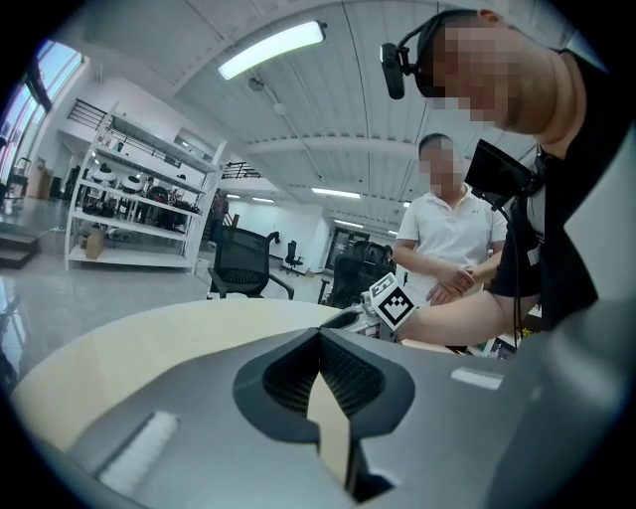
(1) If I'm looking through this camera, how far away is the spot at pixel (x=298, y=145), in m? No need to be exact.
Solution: 2.35 m.
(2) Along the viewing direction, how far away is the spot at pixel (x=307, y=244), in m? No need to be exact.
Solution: 4.51 m.
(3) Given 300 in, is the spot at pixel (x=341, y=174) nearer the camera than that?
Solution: Yep.
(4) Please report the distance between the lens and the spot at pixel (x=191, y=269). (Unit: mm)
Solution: 2200 mm.
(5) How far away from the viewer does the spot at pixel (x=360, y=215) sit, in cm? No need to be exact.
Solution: 463 cm.
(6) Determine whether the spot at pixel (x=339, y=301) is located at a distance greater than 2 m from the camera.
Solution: Nope.
